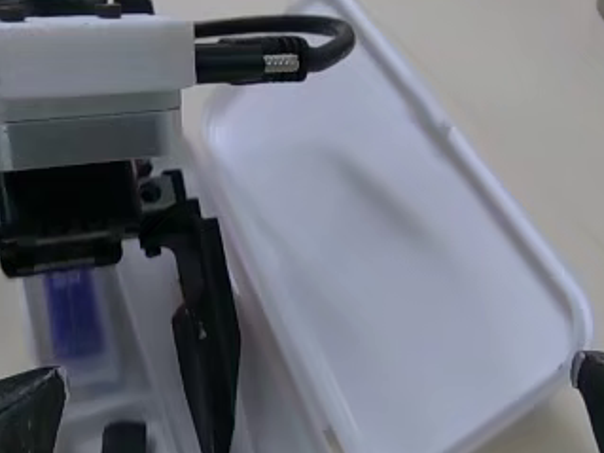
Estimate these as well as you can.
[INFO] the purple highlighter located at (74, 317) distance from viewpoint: 27.6 cm
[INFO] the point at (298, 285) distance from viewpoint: 29.5 cm
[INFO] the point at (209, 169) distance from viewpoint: 34.8 cm
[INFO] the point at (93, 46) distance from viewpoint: 15.8 cm
